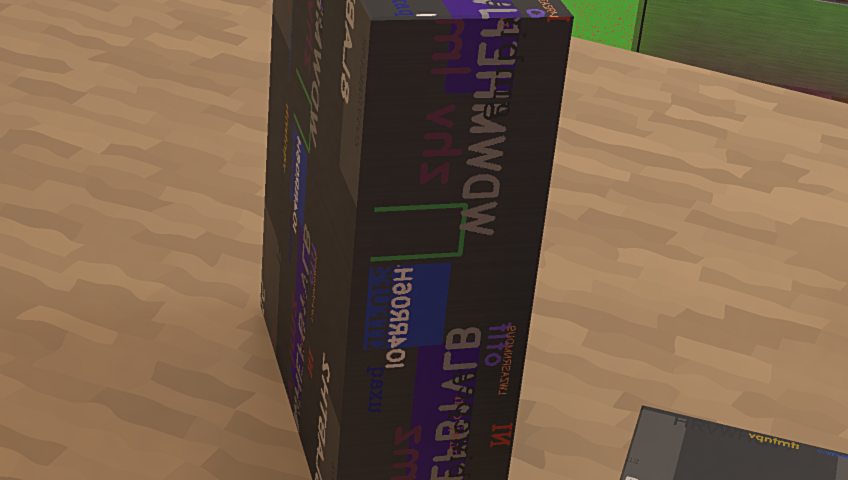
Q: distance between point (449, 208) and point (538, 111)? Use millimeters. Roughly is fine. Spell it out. Forty-two millimetres.
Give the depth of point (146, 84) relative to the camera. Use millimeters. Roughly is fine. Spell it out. Eight hundred eighty-four millimetres.
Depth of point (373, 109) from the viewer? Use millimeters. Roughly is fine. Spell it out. Four hundred eighty-nine millimetres.
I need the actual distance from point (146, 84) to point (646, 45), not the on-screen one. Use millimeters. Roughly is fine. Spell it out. One thousand six hundred forty-seven millimetres.
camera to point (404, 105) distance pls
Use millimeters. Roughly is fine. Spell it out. Four hundred ninety-one millimetres.
